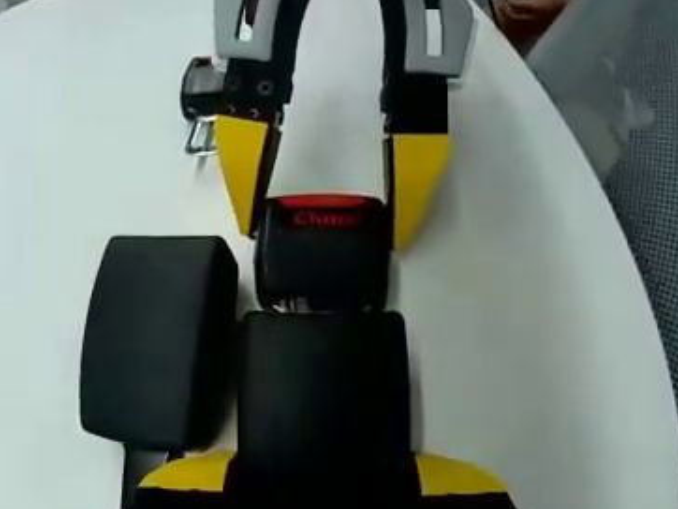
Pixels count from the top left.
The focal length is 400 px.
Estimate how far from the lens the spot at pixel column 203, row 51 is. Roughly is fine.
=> 11 in
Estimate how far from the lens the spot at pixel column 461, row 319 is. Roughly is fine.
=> 6 in
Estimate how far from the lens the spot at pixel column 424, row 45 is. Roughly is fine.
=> 5 in
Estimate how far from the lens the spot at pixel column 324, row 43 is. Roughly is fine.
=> 11 in
